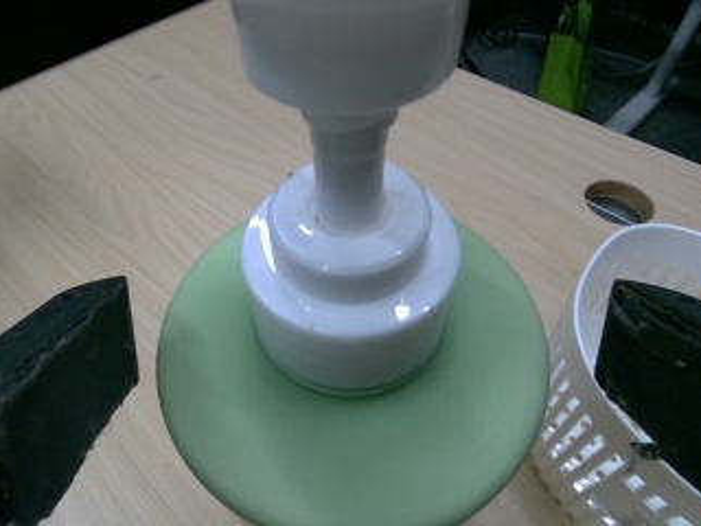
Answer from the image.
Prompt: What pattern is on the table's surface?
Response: Light wood grain

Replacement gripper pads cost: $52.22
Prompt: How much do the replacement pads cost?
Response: $52.22

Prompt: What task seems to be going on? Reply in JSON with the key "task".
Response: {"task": "gripping a pump bottle on a table"}

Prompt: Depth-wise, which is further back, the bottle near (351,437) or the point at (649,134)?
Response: The point at (649,134).

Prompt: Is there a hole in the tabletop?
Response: Yes, there is a round hole in the tabletop.

